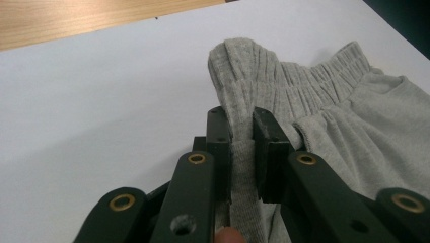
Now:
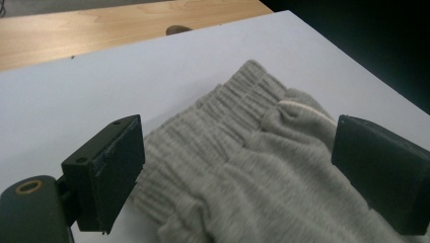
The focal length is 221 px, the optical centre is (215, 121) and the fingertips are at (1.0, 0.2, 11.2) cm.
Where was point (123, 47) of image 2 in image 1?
[195, 11]
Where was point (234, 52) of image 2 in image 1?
[292, 21]
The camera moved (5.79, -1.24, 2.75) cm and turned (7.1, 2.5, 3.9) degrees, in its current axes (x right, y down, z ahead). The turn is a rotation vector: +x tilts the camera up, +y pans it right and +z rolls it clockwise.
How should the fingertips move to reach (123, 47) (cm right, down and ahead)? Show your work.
Match in image 1: (195, 11)
Lens distortion: small
With the camera's turn undone = (195, 11) rotated by (-7.1, -2.5, -3.9) degrees = (180, 45)
Parallax in x = 180 - 123 = 57 px
Pixels from centre = 180 - 215 = -35 px
Depth = (focal length * move right - pixels from centre * move ahead) / parallax = (221 * 5.79 - (-35) * 2.75) / 57 = (1279.59 - (-96.25)) / 57 = 1375.84 / 57 = 24.1 cm
Right of the camera: about -10.1 cm
Down from the camera: about -8.3 cm
From the fingertips = (right, down, depth) - fingertips = (-10.1, -8.3, 24.1) - (1.0, 0.2, 11.2) = (-11.1, -8.5, 12.9) cm
Would closing now pinch that exact spot? no
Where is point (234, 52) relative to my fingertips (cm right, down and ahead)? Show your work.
Match in image 1: (292, 21)
Lens distortion: small
With the camera's turn undone = (292, 21) rotated by (-7.1, -2.5, -3.9) degrees = (272, 49)
Parallax in x = 272 - 234 = 38 px
Pixels from centre = 272 - 215 = 57 px
Depth = (focal length * move right - pixels from centre * move ahead) / parallax = (221 * 5.79 - 57 * 2.75) / 38 = (1279.59 - 156.75) / 38 = 1122.84 / 38 = 29.5 cm
Right of the camera = (x - centre x) * depth / focal length = (234 - 215) * 29.5 / 221 = 2.5 cm
Down from the camera = (y - centre y) * depth / focal length = (52 - 121) * 29.5 / 221 = -9.2 cm
From the fingertips = (right, down, depth) - fingertips = (2.5, -9.2, 29.5) - (1.0, 0.2, 11.2) = (1.5, -9.4, 18.3) cm
Would closing now pinch that exact spot? no
